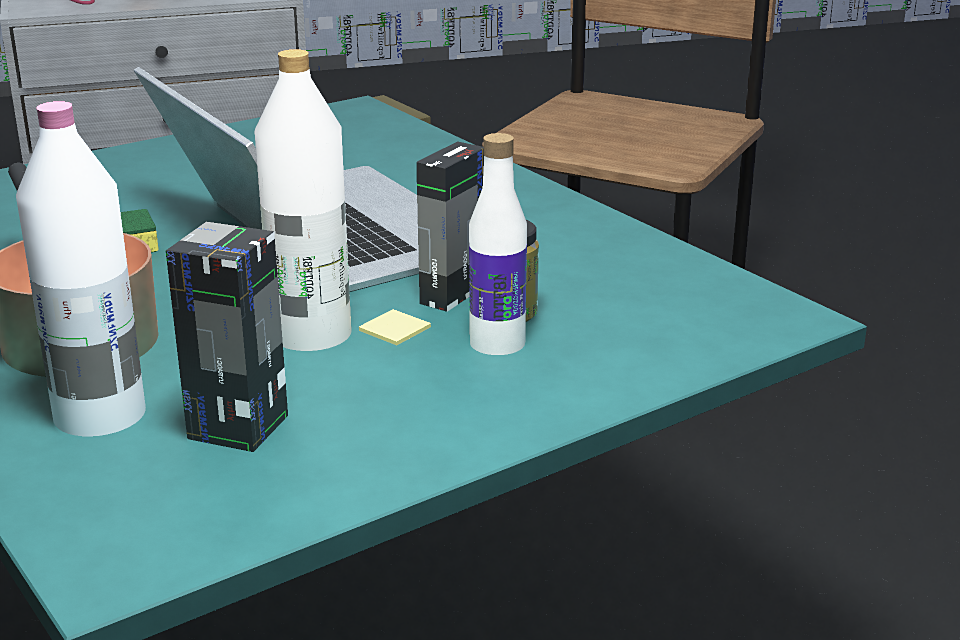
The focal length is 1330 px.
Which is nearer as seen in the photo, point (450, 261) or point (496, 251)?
point (496, 251)

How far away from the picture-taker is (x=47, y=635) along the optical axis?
1.948 m

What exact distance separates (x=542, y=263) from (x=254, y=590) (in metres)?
0.660

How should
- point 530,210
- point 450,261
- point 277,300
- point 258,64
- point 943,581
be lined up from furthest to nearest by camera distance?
point 258,64 > point 943,581 > point 530,210 > point 450,261 > point 277,300

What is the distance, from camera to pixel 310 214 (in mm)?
1358

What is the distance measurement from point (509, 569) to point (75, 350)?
102.2cm

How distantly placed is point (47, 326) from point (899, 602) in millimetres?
1363

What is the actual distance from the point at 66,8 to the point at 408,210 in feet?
3.831

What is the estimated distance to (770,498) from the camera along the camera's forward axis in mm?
2263

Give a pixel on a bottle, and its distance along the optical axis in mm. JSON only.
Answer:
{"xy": [79, 281], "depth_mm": 1200}

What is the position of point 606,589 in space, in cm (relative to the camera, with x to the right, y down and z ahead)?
(19.4, 41.3, 204.3)

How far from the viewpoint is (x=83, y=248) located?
3.899ft

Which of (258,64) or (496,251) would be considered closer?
(496,251)

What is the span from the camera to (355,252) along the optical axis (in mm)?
1628

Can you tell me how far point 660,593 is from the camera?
2034mm

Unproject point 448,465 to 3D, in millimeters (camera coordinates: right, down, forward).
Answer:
(-29, 133, 1223)

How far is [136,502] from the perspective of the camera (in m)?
1.170

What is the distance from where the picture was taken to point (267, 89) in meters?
2.681
